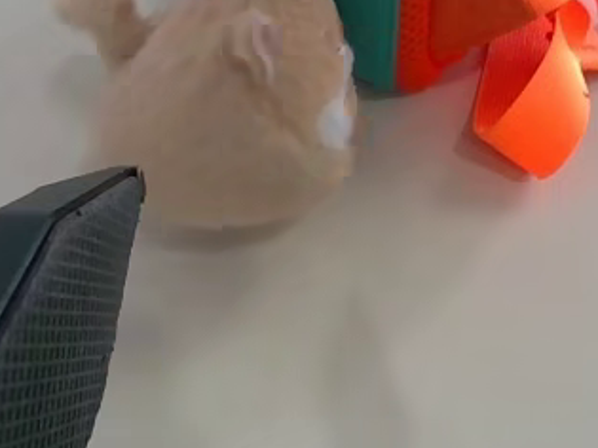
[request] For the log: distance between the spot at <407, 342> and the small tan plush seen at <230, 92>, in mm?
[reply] 81 millimeters
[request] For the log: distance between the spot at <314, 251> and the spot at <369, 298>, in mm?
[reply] 22 millimeters
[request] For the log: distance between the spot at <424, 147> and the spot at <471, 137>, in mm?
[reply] 16 millimeters
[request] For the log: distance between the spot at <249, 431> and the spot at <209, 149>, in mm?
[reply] 71 millimeters
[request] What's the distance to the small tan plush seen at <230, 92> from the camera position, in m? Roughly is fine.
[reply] Around 0.17 meters.
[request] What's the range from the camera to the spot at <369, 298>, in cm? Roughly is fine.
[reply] I'd say 21 centimeters.
